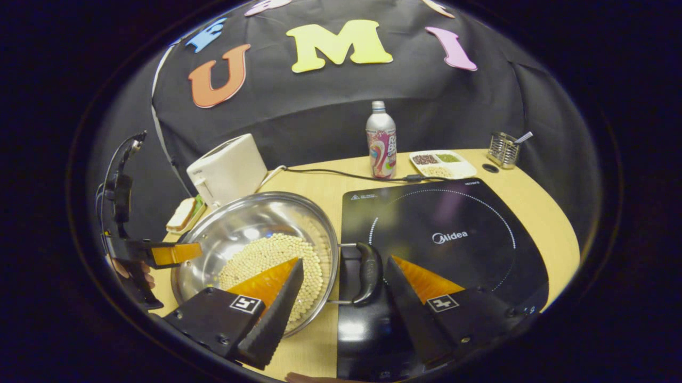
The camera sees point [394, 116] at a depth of 54 centimeters.
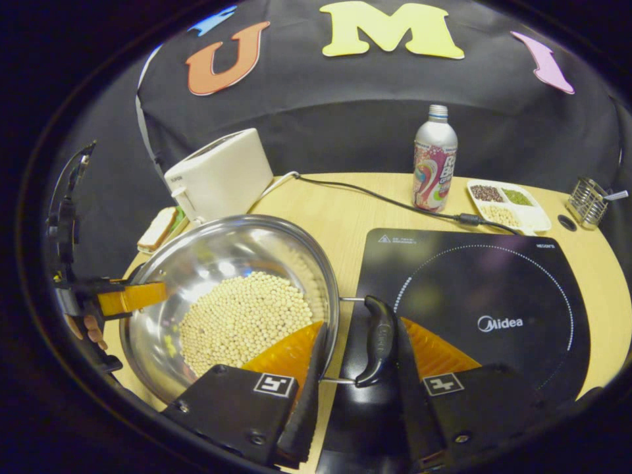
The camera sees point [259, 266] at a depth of 25 centimeters.
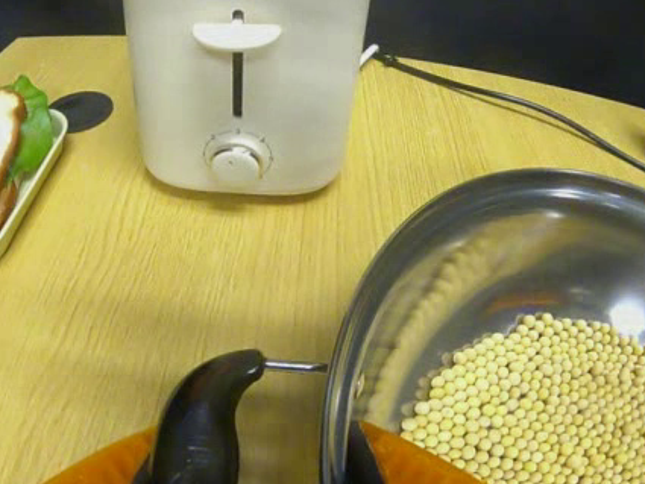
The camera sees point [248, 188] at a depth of 26 centimeters.
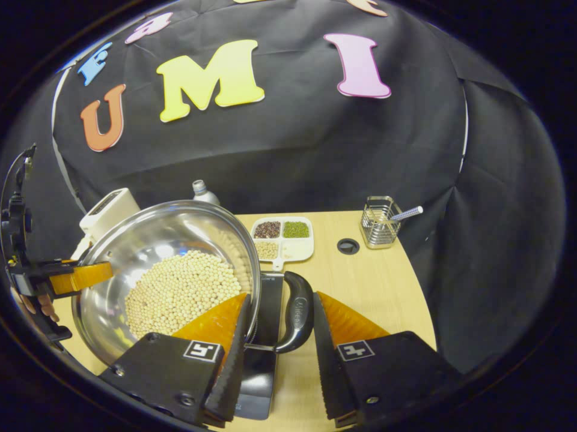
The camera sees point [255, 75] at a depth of 42 centimeters.
